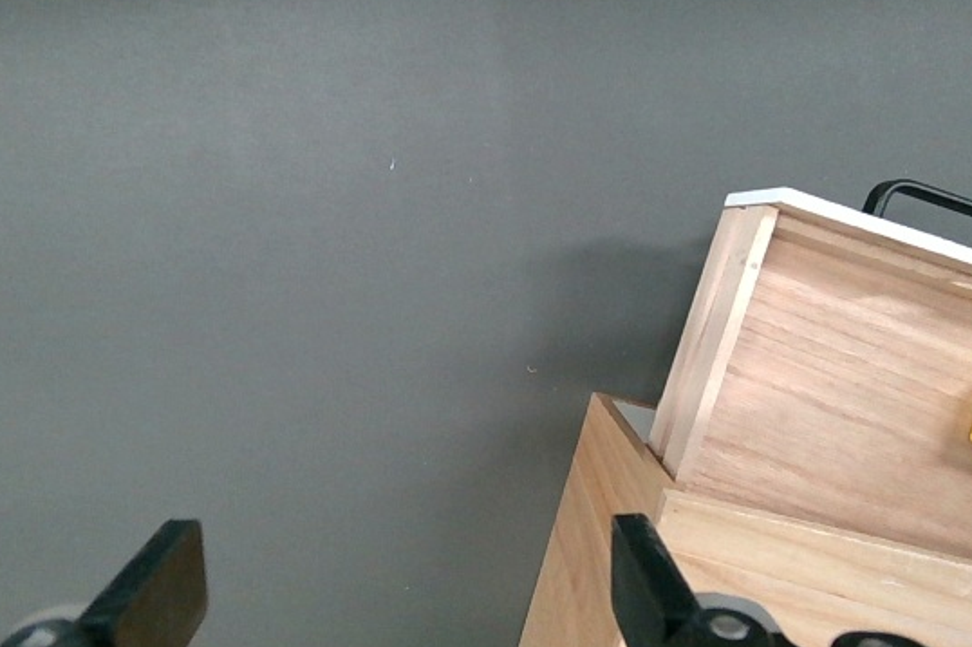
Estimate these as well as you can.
Q: Quick one: fingertip distance to the black bar handle? Use cm.
A: 41.0 centimeters
